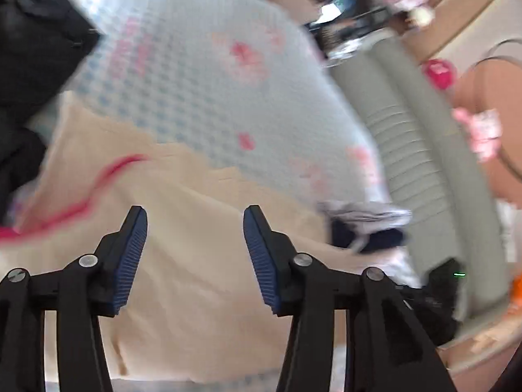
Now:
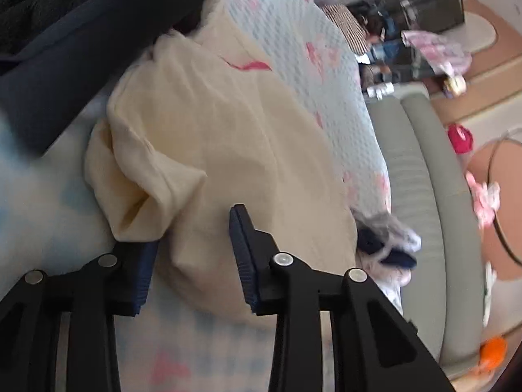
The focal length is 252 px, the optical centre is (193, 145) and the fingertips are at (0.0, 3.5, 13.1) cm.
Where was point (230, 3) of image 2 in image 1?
[101, 82]
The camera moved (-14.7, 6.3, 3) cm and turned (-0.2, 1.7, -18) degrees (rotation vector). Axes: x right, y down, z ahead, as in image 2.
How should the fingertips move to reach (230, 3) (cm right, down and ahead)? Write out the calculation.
In image 1: (101, 82)
Lens distortion: too large to triangulate
Depth by eye ~ 26.6 cm
Right of the camera ~ 4.3 cm
Down from the camera ~ -17.1 cm
From the fingertips = (right, down, depth) - fingertips = (4.3, -17.1, 26.6) - (0.0, 3.5, 13.1) = (4.3, -20.6, 13.5) cm
Between the fingers? no
